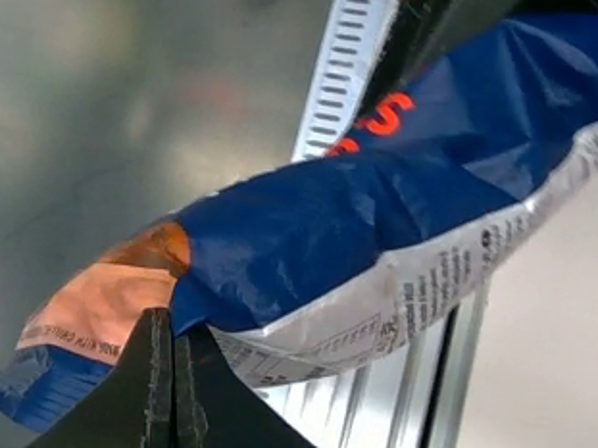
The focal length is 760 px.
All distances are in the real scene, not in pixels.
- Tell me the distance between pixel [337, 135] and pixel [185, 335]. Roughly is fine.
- 18 in
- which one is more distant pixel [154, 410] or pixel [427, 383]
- pixel [427, 383]
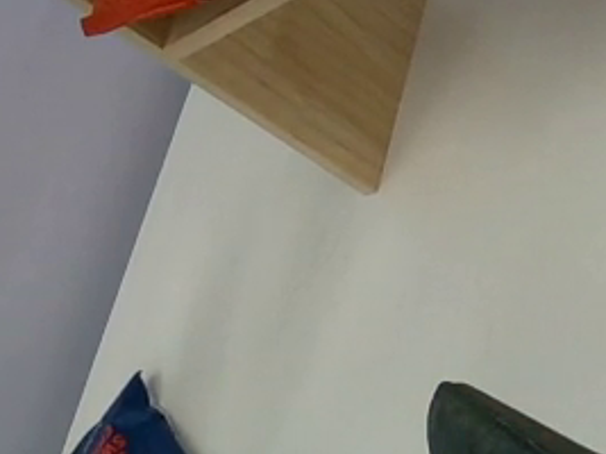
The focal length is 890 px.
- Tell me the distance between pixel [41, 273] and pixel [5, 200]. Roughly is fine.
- 4 in
